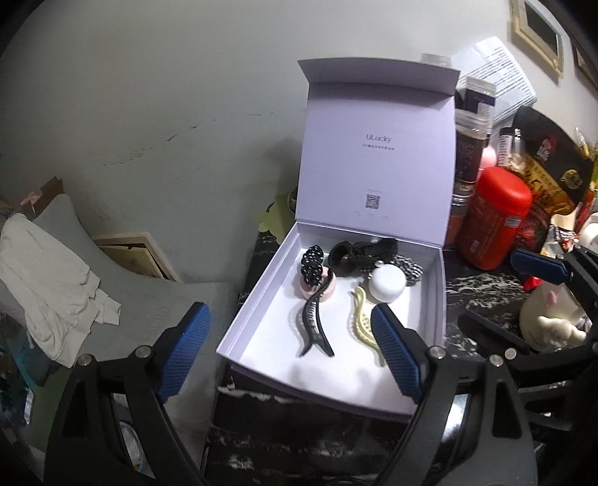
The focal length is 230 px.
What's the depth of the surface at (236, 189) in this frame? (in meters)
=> 0.525
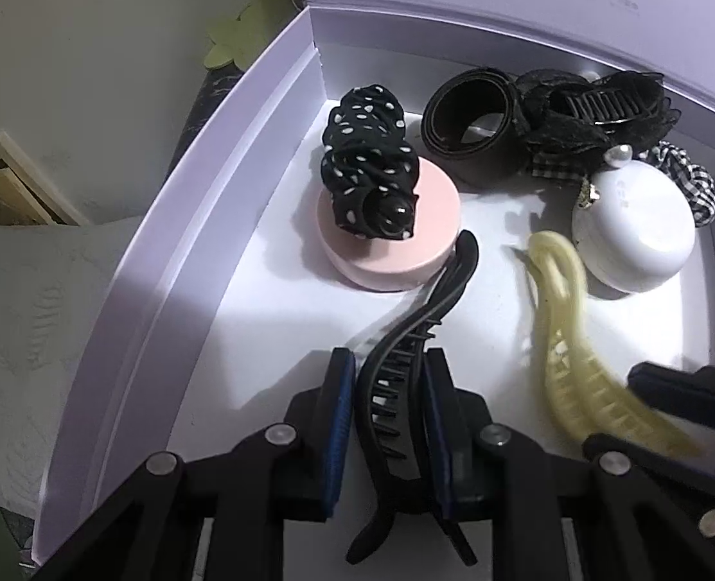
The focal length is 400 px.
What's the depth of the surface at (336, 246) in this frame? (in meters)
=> 0.129
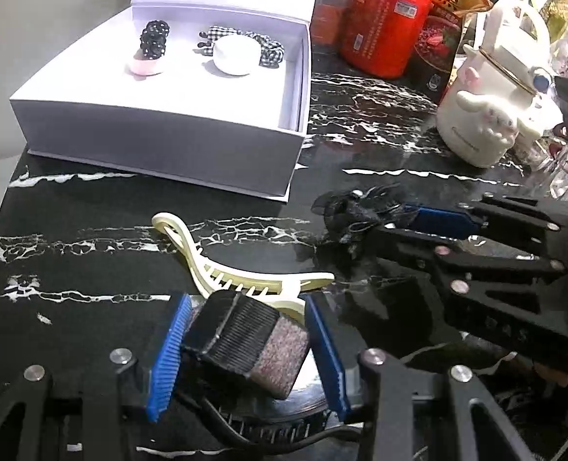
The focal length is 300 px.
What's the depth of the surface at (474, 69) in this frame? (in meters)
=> 0.230
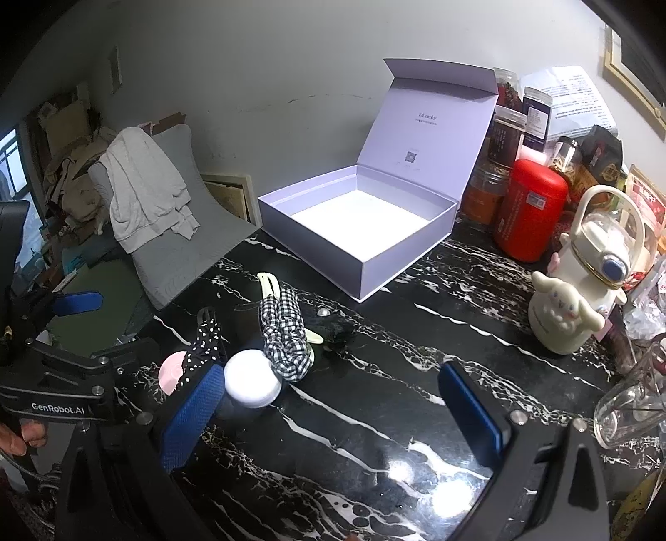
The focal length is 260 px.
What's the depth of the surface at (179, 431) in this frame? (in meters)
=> 0.068
